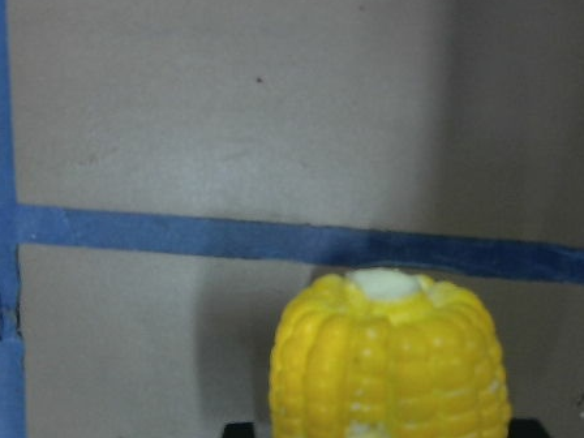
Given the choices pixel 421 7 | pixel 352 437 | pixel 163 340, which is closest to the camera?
pixel 352 437

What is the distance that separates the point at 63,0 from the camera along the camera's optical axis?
0.481ft

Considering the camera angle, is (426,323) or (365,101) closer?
(426,323)

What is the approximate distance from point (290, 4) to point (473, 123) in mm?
51

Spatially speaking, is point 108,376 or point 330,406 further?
point 108,376

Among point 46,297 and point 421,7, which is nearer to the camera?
point 421,7

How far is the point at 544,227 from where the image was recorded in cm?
14.4

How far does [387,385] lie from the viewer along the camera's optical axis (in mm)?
105

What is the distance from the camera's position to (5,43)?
150 millimetres

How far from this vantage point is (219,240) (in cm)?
15.3

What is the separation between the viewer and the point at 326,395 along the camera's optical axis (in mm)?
107

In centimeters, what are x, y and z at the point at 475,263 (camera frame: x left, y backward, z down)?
(-4.5, -14.7, 1.1)

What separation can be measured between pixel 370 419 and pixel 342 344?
0.01 m

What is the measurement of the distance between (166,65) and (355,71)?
0.04m

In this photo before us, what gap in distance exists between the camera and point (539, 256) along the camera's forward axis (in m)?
0.15

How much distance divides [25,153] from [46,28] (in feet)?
0.10

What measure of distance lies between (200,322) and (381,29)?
85mm

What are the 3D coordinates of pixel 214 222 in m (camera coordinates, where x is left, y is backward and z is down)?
(0.019, -0.152, 0.001)

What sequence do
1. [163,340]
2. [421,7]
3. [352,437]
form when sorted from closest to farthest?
[352,437] → [421,7] → [163,340]

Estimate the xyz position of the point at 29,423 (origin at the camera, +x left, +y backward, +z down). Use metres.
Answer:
(0.071, -0.168, 0.056)

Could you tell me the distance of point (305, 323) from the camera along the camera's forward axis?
11.8cm

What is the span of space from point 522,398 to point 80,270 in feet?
0.39

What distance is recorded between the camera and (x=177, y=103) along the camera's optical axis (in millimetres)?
148
